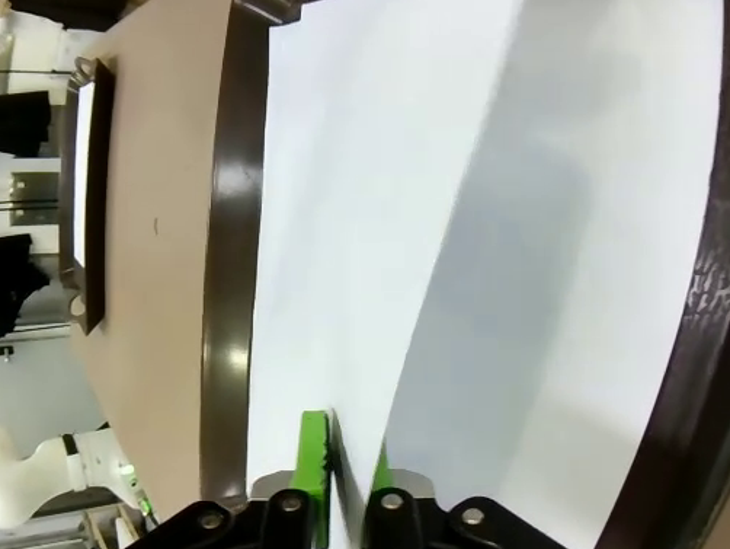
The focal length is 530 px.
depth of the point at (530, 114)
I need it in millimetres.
160
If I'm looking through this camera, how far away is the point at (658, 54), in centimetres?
12.4
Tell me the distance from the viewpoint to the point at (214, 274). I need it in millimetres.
307
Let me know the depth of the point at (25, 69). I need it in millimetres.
3570
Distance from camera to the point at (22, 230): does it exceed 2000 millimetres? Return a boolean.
True
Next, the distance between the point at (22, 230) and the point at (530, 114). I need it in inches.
196.8
